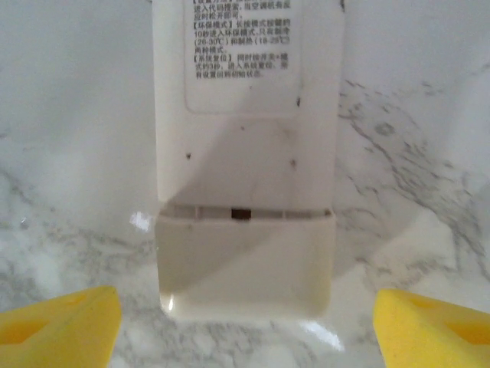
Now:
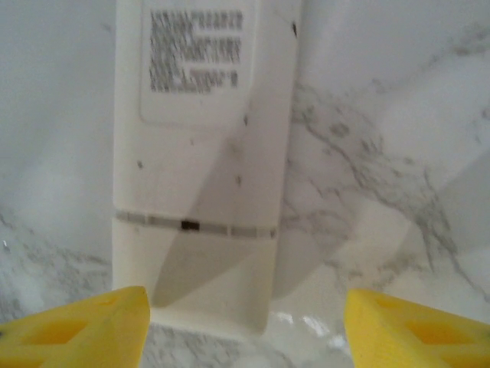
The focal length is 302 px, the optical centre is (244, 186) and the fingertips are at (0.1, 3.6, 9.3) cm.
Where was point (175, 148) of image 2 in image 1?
[227, 136]
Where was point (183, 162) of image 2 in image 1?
[234, 151]
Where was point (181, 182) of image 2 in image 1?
[230, 172]
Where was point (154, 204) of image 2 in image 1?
[203, 194]
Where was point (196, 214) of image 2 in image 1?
[248, 201]
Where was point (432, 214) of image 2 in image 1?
[465, 217]
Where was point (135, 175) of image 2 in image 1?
[183, 166]
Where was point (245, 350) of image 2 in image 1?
[267, 339]
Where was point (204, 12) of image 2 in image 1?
out of view
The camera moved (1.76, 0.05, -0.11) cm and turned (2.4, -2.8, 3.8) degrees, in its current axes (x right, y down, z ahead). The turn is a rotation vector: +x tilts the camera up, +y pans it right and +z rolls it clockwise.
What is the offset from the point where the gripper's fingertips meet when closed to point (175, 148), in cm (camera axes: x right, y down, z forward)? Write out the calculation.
Match in image 1: (227, 136)
Lens distortion: small
With the camera's turn undone = (227, 136) rotated by (-2.4, 2.8, -3.8) degrees = (239, 150)
Disparity in x = 239 - 175 = 64 px
Pixels from centre = 239 - 244 = -5 px
Depth = (focal length * move right - pixels from centre * move ahead) / disparity = (302 * 1.76 - (-5) * (-0.11)) / 64 = (531.52 - 0.55) / 64 = 530.97 / 64 = 8.3 cm
Right of the camera = (x - centre x) * depth / focal length = (175 - 244) * 8.3 / 302 = -1.9 cm
Down from the camera = (y - centre y) * depth / focal length = (148 - 186) * 8.3 / 302 = -1.0 cm
From the fingertips = (right, down, depth) - fingertips = (-1.9, -1.0, 8.3) - (0.1, 3.6, 9.3) = (-2.0, -4.6, -1.0) cm
Between the fingers? no
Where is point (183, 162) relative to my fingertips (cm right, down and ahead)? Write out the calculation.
Match in image 1: (234, 151)
Lens distortion: small
With the camera's turn undone = (234, 151) rotated by (-2.4, 2.8, -3.8) degrees = (247, 164)
Disparity in x = 247 - 183 = 64 px
Pixels from centre = 247 - 244 = 3 px
Depth = (focal length * move right - pixels from centre * move ahead) / disparity = (302 * 1.76 - 3 * (-0.11)) / 64 = (531.52 - (-0.33)) / 64 = 531.85 / 64 = 8.3 cm
Right of the camera = (x - centre x) * depth / focal length = (183 - 244) * 8.3 / 302 = -1.7 cm
Down from the camera = (y - centre y) * depth / focal length = (162 - 186) * 8.3 / 302 = -0.7 cm
From the fingertips = (right, down, depth) - fingertips = (-1.7, -0.7, 8.3) - (0.1, 3.6, 9.3) = (-1.8, -4.3, -1.0) cm
Between the fingers? no
